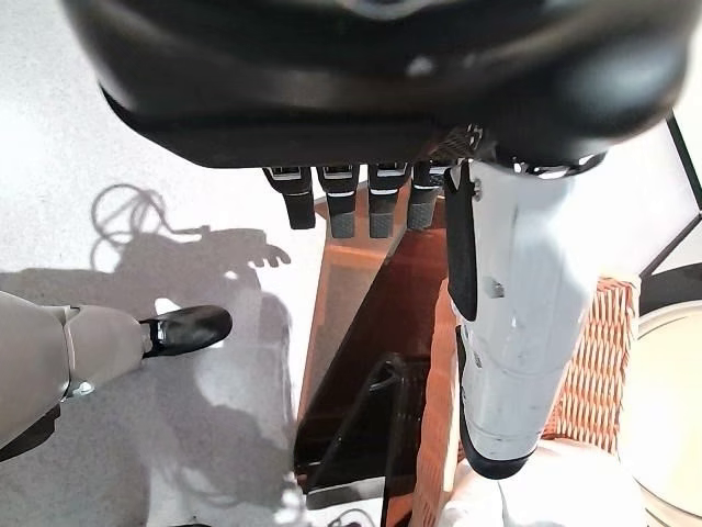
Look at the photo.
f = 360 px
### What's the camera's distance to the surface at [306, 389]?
59.6 centimetres.

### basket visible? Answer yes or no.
Yes.

